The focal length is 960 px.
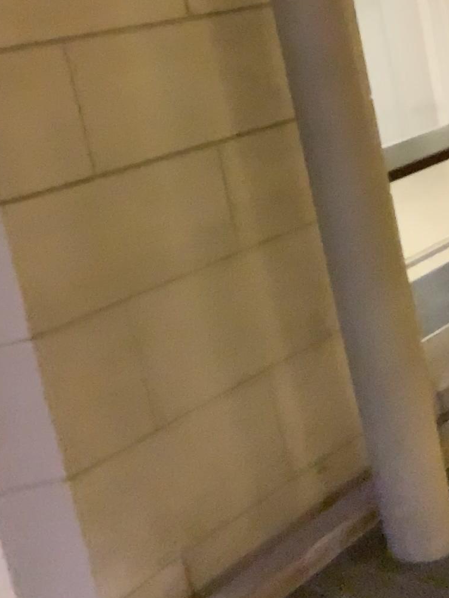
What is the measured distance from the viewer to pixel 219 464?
315 cm

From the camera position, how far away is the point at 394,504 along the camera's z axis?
2.92m

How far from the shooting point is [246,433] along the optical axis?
3.23m

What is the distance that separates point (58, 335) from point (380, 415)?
958 millimetres

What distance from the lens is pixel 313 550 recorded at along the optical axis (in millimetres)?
3022

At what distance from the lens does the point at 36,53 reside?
2.63 m

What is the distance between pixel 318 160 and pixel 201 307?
68cm

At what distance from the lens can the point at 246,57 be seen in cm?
317

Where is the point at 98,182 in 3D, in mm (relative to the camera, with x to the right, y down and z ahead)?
(-368, -339, 2797)

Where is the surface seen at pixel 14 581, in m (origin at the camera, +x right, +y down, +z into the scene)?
(-0.60, 0.80, 2.85)

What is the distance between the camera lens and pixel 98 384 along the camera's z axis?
2.82 metres

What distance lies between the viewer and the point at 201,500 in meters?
3.10

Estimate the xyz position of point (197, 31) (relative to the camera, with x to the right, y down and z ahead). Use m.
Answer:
(-0.09, -0.86, 3.02)

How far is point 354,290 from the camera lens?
2.77 metres
